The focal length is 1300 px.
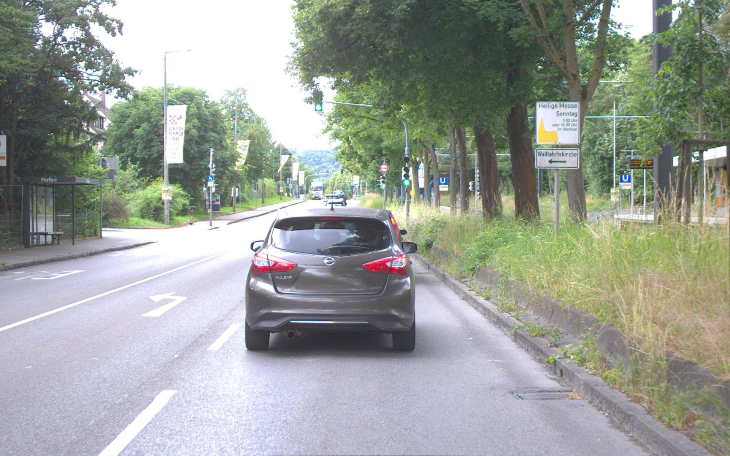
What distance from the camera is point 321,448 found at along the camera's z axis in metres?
8.19

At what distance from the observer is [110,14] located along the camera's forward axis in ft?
146

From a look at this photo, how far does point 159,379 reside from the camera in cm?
1152

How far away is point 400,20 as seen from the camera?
3108cm

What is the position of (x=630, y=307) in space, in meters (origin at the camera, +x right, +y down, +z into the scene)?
(2.31, 0.72, 11.20)

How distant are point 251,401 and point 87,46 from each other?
3475 cm

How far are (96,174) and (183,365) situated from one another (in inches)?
1592

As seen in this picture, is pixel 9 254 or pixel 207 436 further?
pixel 9 254

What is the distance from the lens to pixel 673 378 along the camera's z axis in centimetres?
858

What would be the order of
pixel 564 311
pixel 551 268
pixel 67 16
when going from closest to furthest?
1. pixel 564 311
2. pixel 551 268
3. pixel 67 16

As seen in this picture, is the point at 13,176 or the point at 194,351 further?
the point at 13,176

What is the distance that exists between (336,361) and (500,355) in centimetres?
181

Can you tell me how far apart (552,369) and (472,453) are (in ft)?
14.4

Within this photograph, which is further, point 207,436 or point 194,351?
point 194,351

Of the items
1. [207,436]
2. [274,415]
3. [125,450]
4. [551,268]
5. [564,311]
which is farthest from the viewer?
[551,268]

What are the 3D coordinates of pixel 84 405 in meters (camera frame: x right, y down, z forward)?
(-2.10, 1.36, 9.81)

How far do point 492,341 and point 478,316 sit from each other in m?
3.25

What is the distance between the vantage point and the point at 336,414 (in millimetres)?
9506

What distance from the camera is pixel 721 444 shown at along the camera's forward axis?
723 centimetres

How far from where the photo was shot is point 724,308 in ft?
31.9

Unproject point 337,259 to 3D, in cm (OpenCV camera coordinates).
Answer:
(-24, 35, 1271)

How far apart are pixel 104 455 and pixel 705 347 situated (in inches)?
156

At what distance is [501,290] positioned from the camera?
760 inches
